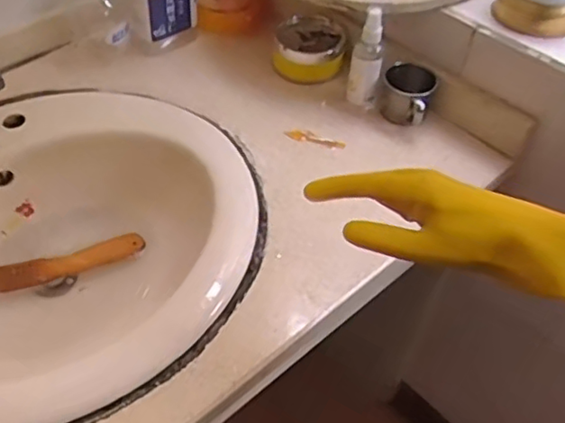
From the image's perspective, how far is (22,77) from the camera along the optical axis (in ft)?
2.912

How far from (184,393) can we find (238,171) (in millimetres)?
285

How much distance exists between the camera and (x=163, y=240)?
2.538ft

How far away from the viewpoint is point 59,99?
79.5 cm

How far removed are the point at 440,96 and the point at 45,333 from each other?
22.14 inches

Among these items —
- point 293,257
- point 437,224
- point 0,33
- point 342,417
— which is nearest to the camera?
point 437,224

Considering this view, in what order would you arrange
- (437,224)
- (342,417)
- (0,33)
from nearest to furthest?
1. (437,224)
2. (0,33)
3. (342,417)

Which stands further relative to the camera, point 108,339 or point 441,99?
point 441,99

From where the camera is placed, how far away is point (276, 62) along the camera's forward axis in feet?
2.883

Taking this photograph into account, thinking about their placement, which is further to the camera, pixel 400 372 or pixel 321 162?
pixel 400 372

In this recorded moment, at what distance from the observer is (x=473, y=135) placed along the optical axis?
79.4 centimetres

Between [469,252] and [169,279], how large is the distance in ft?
1.415

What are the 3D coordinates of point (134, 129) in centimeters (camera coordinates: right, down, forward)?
(-19.3, -10.7, 77.0)

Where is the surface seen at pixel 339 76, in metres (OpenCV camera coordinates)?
(0.078, -0.190, 0.858)

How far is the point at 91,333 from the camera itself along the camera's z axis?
0.698 metres

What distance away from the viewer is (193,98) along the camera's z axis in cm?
82.5

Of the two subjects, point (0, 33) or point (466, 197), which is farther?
point (0, 33)

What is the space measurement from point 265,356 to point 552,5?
1.709 feet

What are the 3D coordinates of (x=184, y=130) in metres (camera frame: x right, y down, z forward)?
(-0.128, -0.104, 0.771)

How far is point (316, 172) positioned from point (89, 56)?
0.399 m

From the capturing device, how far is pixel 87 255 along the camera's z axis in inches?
30.30

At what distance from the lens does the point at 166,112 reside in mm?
804

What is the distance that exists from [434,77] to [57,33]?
0.536 meters
